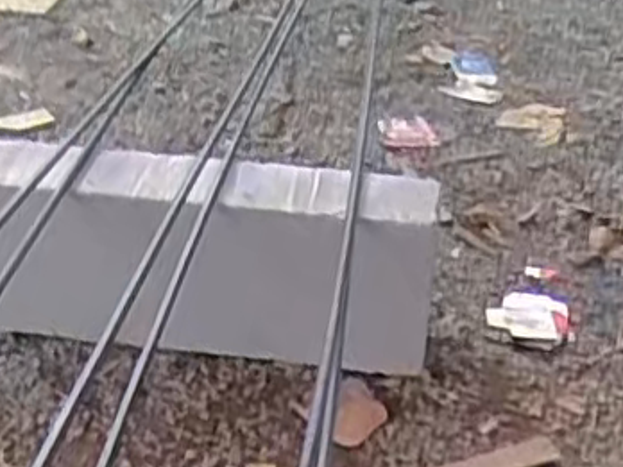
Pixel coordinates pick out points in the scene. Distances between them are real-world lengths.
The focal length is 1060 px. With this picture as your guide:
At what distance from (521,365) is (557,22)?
3.967ft

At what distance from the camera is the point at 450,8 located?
6.930 ft

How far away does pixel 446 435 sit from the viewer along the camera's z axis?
1.10 metres

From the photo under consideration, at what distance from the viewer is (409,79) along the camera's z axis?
1865 millimetres

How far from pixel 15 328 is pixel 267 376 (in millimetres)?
287

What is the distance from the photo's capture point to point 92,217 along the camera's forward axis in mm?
1094

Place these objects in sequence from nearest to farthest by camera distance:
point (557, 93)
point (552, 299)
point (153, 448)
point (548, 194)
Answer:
point (153, 448)
point (552, 299)
point (548, 194)
point (557, 93)

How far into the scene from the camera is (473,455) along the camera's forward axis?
3.544 feet

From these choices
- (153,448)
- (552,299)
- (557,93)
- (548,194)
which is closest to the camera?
(153,448)

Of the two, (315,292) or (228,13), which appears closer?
(315,292)

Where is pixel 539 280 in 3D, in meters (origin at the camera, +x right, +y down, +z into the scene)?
(0.297, 0.061, 1.392)

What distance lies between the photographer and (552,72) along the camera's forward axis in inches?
76.89

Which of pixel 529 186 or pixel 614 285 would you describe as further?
pixel 529 186

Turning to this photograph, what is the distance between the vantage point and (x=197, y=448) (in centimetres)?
105.5

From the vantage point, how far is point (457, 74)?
1912mm

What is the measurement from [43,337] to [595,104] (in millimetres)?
1130

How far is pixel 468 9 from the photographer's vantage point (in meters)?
2.11

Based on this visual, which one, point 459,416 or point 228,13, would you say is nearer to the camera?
point 459,416

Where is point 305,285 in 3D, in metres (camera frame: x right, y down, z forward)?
(-0.007, 0.054, 1.108)

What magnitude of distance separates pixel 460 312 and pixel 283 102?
58.5 centimetres

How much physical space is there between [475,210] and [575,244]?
0.487ft

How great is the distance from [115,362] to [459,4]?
1.27m

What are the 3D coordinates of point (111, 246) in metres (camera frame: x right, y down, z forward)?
(-0.211, 0.013, 1.118)
